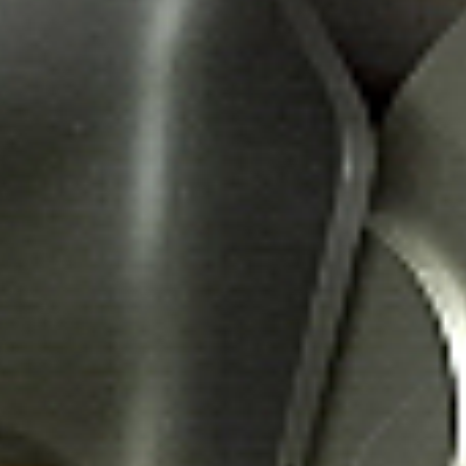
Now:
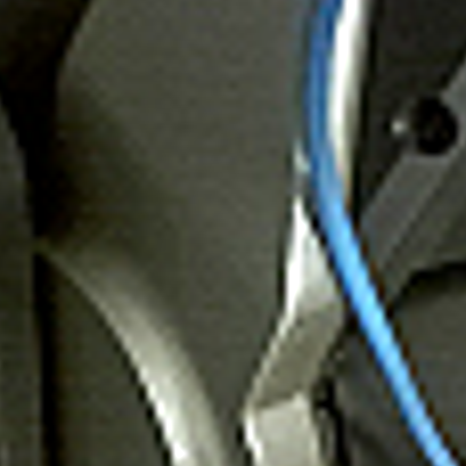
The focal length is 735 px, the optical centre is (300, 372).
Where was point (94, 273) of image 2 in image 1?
[412, 246]
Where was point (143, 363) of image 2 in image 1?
[444, 309]
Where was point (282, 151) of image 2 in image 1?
out of view
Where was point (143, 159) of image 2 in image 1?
out of view
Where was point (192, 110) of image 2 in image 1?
out of view
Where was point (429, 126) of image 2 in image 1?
out of view
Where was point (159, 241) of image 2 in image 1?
out of view
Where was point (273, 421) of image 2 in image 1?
out of view
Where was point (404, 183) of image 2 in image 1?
out of view
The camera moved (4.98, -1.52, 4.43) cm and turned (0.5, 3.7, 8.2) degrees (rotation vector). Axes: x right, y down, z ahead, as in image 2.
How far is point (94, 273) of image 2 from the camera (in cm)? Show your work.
In image 1: (412, 246)
Lens distortion: small
With the camera's turn undone = (412, 246) rotated by (-0.5, -3.7, -8.2) degrees = (345, 242)
Disparity in x = 345 − 94 = 251 px
Pixels from centre = 345 − 300 = 45 px
Depth = (focal length × move right − pixels from centre × move ahead) ÷ disparity = (735 × 4.98 − 45 × 4.43) ÷ 251 = (3660.3 − 199.35) ÷ 251 = 3460.95 ÷ 251 = 13.8 cm
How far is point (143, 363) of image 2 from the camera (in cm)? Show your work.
In image 1: (444, 309)
Lens distortion: small
With the camera's turn undone = (444, 309) rotated by (-0.5, -3.7, -8.2) degrees = (385, 300)
Disparity in x = 385 − 143 = 242 px
Pixels from centre = 385 − 300 = 85 px
Depth = (focal length × move right − pixels from centre × move ahead) ÷ disparity = (735 × 4.98 − 85 × 4.43) ÷ 242 = (3660.3 − 376.55) ÷ 242 = 3283.75 ÷ 242 = 13.6 cm
